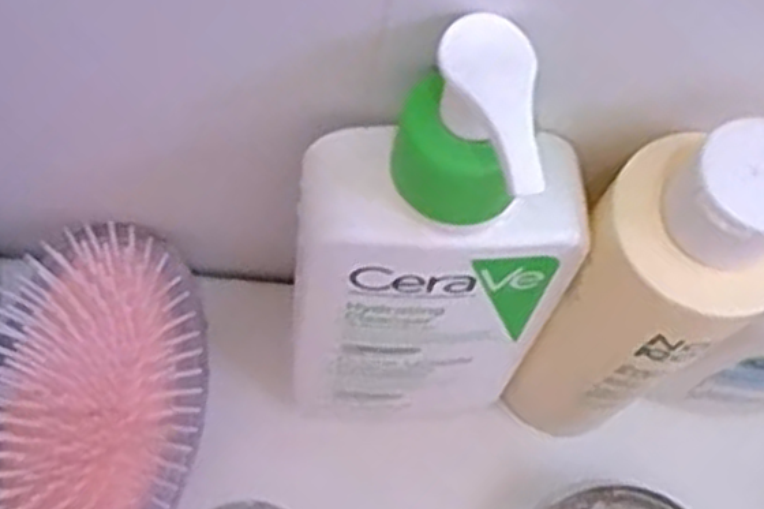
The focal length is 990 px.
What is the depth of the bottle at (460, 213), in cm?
27.3
